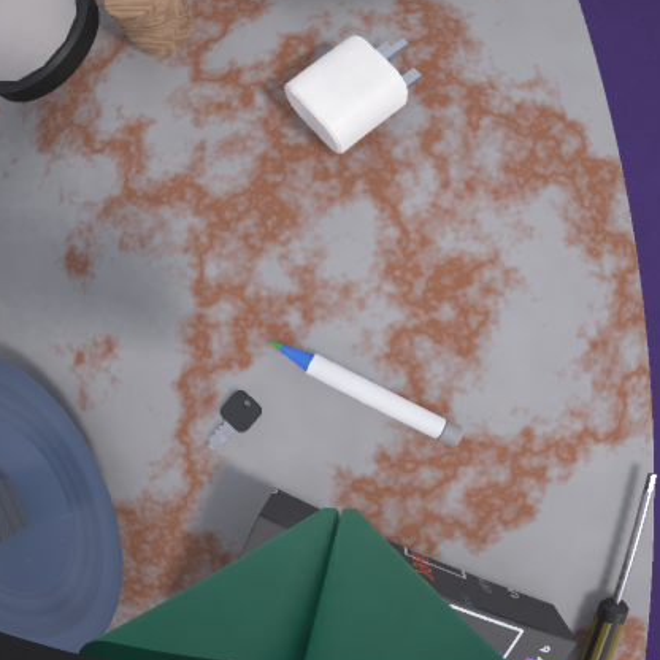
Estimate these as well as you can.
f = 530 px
Input: Approach-axis distance from fingertips to the key at x=235, y=418, please.
Output: 0.132 metres more.
Input: how far should the hand go to the side and up or down to be in front of the cylinder at x=149, y=8
Output: Slide 0.108 metres left and 0.209 metres up.
Input: How far away along the pointing direction is the marker at x=375, y=395 from the gripper fingertips?
Output: 0.126 metres ahead.
Input: Of the plate at x=51, y=478 and the plug at x=351, y=91, which do my fingertips lie closer to?
Output: closer: the plug
Input: State the lateral offset of the screwdriver at x=613, y=605 with respect to the gripper tips.
Output: 0.145 metres right, roughly.
Input: In the camera on the hand, the marker at x=375, y=395 is how much up or down from the gripper center line?
Output: About 0.009 metres up.
Input: Is the key at x=235, y=418 left or right of the robot hand?
Output: Pretty sure it's left.
